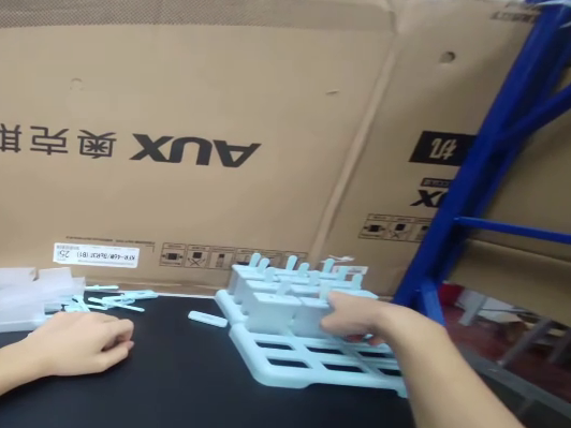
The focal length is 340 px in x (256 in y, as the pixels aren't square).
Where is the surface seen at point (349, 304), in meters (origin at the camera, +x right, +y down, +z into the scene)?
(0.066, 0.136, 0.459)

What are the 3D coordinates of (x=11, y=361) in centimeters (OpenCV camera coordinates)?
(-22.7, 17.8, 23.0)

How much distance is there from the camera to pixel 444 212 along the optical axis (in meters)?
0.76

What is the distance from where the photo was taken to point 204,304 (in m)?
0.58

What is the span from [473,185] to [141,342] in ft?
1.97

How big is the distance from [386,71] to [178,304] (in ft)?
1.76

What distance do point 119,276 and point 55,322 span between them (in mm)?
240

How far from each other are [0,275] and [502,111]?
2.644 ft

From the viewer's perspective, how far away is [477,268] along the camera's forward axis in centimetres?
77.4

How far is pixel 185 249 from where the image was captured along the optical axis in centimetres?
57.1

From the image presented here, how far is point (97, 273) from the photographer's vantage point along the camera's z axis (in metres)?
0.51

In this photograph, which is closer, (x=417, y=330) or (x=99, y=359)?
(x=99, y=359)

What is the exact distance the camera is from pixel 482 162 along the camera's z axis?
28.55 inches

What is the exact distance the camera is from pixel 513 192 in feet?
2.45

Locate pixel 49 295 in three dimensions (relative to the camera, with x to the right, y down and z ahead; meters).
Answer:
(-0.308, 0.152, 0.397)

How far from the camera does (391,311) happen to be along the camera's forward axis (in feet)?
1.38

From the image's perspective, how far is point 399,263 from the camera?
0.77 meters

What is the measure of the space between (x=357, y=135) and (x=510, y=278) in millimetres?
384

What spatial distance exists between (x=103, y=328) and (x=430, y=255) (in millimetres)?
603
